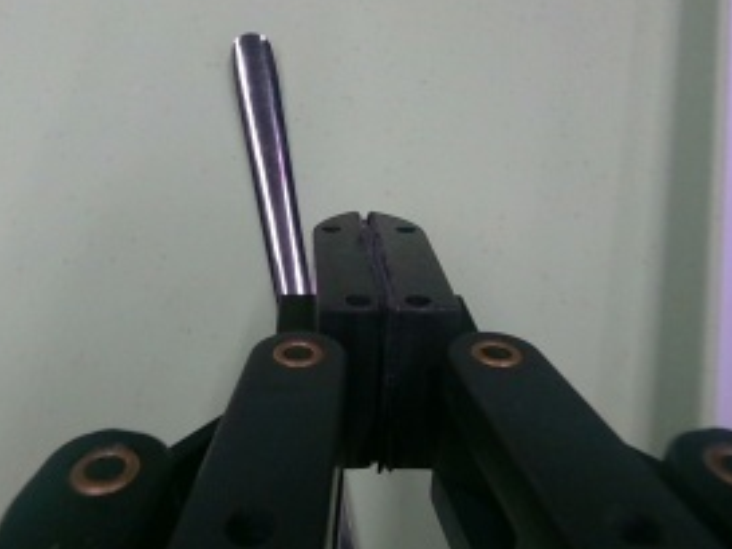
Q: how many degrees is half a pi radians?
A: Half a pi radians is 90 degrees.
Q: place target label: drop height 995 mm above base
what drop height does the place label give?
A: The label gives a drop height of 995 mm above base.
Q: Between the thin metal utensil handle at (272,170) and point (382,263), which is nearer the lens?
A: Point (382,263)
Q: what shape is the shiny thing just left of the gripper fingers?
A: long, thin and rod-like
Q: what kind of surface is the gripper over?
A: It's over a plain, smooth, pale grey surface.
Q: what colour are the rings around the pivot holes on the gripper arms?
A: copper / bronze
